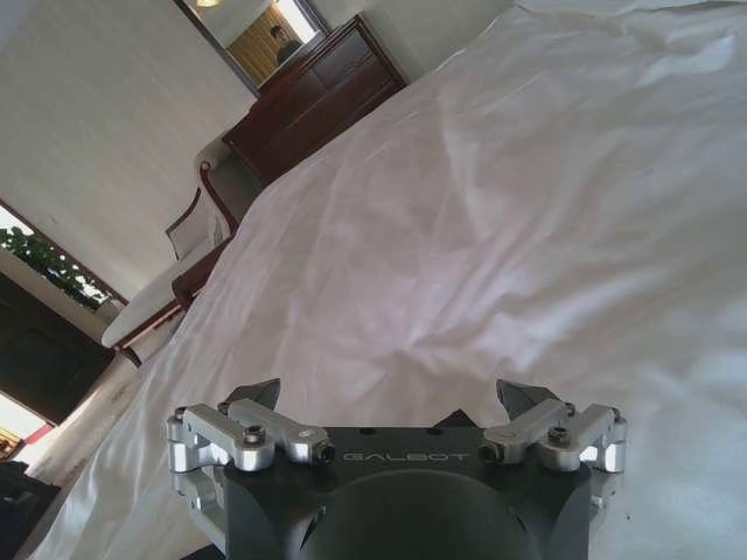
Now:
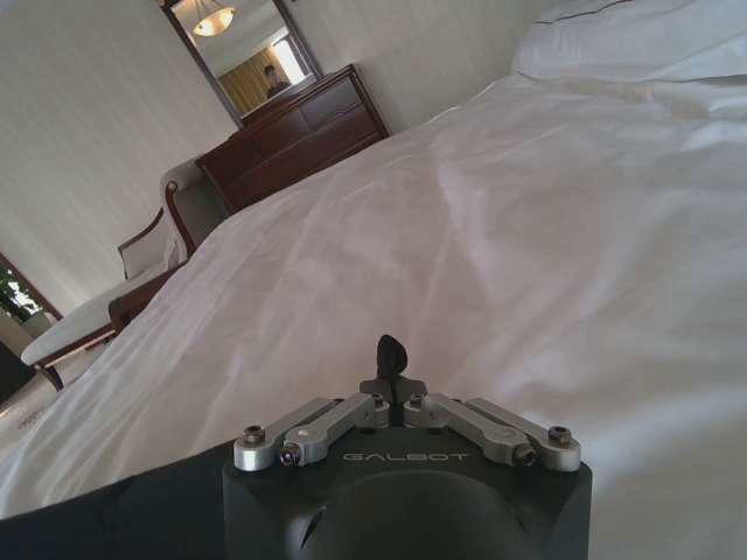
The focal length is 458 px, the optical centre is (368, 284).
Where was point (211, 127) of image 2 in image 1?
[231, 102]
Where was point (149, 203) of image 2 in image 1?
[186, 185]
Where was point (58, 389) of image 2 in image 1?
[138, 365]
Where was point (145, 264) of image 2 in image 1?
[192, 244]
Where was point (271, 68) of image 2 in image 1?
[278, 28]
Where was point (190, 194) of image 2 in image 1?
[223, 171]
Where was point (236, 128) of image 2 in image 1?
[254, 99]
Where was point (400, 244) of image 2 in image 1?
[412, 199]
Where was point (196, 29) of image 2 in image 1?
[199, 2]
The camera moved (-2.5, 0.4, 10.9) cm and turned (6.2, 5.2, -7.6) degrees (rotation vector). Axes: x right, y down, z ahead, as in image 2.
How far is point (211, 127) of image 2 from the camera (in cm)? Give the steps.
In image 1: (231, 102)
Lens distortion: small
Corrected for the turn = (231, 102) rotated by (-6.2, -5.2, 7.6) degrees = (213, 134)
Disparity in y = 134 - 127 = 7 px, too small to triangulate
Depth ≈ 324.8 cm
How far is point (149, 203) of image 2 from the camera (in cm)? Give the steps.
In image 1: (186, 185)
Lens distortion: small
Corrected for the turn = (186, 185) rotated by (-6.2, -5.2, 7.6) degrees = (152, 207)
Disparity in y = 207 - 203 = 4 px, too small to triangulate
Depth ≈ 351.0 cm
